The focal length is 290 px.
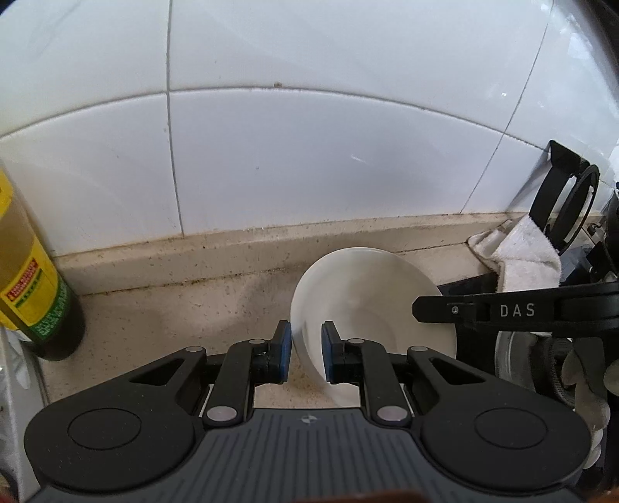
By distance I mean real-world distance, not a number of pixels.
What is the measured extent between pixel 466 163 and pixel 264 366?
0.293m

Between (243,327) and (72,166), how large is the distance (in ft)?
0.613

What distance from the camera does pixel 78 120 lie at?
124mm

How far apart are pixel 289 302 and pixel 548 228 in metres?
0.523

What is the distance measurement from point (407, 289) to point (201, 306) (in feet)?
0.558

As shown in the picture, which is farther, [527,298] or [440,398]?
[527,298]

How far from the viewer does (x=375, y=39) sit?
14.8 centimetres

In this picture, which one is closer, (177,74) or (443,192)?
(177,74)

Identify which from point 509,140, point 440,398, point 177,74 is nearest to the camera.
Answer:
point 440,398

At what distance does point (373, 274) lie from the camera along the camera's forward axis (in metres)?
0.203

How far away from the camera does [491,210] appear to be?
360 mm

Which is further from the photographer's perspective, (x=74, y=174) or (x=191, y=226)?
(x=191, y=226)

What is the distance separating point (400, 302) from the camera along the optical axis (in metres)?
0.200

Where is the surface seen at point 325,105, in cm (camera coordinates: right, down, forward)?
(1.3, -10.8, 18.1)

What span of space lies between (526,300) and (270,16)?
19.9 centimetres

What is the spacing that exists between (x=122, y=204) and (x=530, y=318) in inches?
10.34

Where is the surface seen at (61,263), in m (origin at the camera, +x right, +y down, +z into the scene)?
(-0.215, 0.003, 0.185)

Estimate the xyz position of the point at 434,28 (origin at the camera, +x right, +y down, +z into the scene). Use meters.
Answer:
(0.094, -0.170, 0.144)

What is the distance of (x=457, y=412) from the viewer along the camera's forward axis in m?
0.055

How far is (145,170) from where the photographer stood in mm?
173

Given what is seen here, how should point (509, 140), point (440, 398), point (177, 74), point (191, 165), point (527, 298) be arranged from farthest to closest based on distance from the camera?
1. point (509, 140)
2. point (191, 165)
3. point (177, 74)
4. point (527, 298)
5. point (440, 398)

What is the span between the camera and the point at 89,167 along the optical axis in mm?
151

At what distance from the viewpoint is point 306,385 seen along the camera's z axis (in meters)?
0.209
